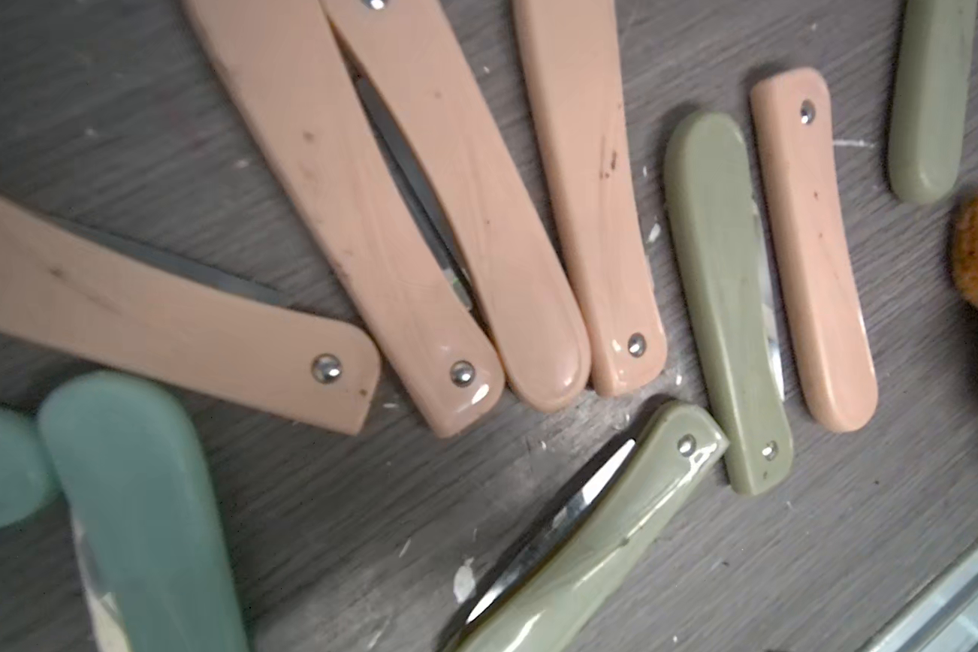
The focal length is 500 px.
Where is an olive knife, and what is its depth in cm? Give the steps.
Position in the image: (582, 561)
Opposite edges: (534, 522), (614, 590)
Span in pixels = sqrt((614 - 534)^2 + (590 - 522)^2) = 105 px
True span ≈ 2.8 cm
Distance from the camera = focal length * true span / span in pixels = 500 * 2.8 / 105 = 13.3 cm
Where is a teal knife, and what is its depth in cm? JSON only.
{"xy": [145, 529], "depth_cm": 9.7}
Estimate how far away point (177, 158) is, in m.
0.096
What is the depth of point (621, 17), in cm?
12.1
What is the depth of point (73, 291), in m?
0.090
